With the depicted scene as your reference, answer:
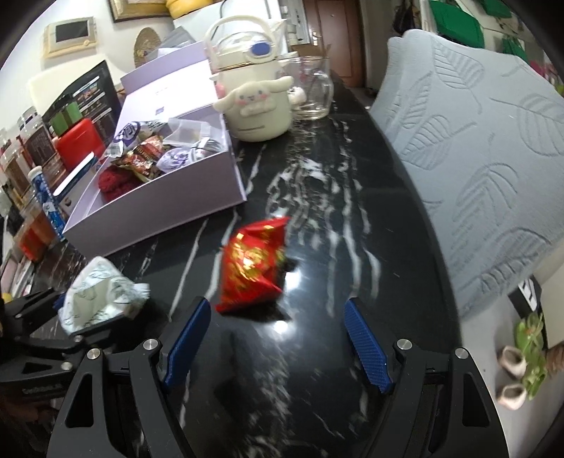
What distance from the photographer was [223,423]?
9.5cm

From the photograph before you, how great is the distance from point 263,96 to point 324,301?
230 millimetres

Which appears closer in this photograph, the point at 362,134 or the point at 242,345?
the point at 242,345

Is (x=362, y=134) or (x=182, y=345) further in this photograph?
(x=362, y=134)

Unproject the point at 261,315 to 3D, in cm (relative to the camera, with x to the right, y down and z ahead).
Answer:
(-1.1, 5.0, 13.9)

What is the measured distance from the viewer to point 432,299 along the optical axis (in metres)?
0.12

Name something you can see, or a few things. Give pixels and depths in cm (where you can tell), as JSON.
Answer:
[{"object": "brown door", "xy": [331, 21]}, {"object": "green-leaved plant", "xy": [529, 356]}, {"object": "small framed screen", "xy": [71, 33]}, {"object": "black marble counter", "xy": [317, 197], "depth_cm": 20.1}, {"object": "grey cushion", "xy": [486, 148]}]

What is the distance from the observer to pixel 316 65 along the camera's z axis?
0.24 m

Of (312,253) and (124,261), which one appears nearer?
(312,253)

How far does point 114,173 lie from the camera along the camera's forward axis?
0.24 m

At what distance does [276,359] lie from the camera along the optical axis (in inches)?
4.69

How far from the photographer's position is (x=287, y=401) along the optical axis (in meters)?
0.10

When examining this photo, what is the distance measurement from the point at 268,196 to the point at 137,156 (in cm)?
20.8

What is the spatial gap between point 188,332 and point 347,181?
19.5cm

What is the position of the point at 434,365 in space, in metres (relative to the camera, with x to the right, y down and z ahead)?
(0.062, 0.049, 0.058)

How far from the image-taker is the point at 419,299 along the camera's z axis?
0.408 feet

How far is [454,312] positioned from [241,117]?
29.9 cm

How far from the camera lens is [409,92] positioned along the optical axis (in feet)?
0.93
